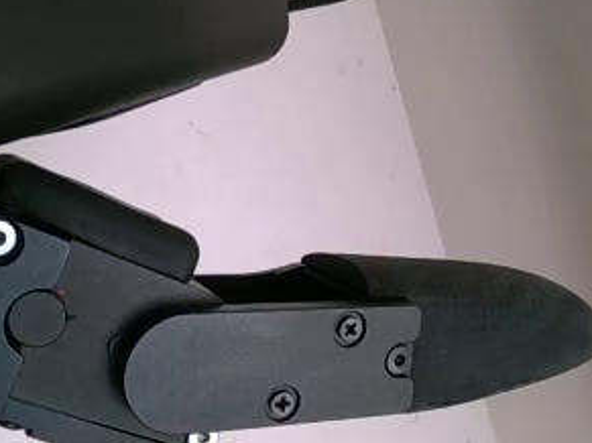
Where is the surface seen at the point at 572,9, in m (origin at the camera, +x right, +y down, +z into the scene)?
(0.177, -0.137, 0.533)

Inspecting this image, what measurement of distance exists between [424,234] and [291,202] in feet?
0.64

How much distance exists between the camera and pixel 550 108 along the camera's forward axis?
1.823ft

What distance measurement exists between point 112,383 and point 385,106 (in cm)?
45.6

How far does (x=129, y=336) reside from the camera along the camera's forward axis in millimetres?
81

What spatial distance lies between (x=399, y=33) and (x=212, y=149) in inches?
10.99

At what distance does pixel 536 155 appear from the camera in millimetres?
567

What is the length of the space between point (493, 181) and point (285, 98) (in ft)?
0.79

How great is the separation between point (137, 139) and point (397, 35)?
0.33m

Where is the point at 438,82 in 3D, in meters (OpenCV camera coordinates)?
(0.096, -0.096, 0.561)

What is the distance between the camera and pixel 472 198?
1.915 feet

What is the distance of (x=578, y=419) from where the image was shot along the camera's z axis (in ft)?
2.04

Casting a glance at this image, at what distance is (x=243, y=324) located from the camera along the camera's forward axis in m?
0.08

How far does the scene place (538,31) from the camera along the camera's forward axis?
0.54 metres

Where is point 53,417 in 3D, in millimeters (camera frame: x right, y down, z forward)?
(-25, 20, 80)

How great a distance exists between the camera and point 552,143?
56.2cm

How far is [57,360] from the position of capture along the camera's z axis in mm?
78
